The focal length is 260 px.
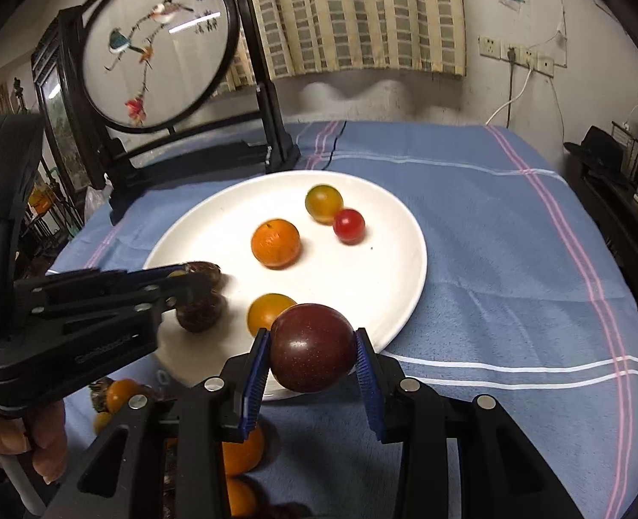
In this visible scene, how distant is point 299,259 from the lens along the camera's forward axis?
239mm

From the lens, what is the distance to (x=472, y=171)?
0.32 metres

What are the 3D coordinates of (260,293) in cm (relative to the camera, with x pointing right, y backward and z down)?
(-4.9, -21.6, 2.8)

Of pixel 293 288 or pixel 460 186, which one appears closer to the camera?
pixel 293 288

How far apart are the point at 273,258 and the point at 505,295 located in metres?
0.20

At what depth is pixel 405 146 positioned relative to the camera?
39.3 cm

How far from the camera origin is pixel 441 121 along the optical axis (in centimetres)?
82.7

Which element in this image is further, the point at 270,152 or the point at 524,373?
the point at 270,152

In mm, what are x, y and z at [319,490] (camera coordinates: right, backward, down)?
(2, -107, 132)

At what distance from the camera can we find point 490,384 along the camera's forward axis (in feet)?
0.44

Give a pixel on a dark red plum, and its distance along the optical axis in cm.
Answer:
(312, 347), 9.5 cm

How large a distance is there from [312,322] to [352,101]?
99.0 cm

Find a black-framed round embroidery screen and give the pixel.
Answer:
(158, 51)

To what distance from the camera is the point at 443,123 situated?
2.716 ft

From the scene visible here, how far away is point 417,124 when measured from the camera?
461 mm

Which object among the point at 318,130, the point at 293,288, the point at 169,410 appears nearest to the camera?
the point at 169,410

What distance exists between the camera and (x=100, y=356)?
5.9 centimetres

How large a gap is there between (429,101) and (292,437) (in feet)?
3.42

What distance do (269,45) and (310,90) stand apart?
0.25 metres
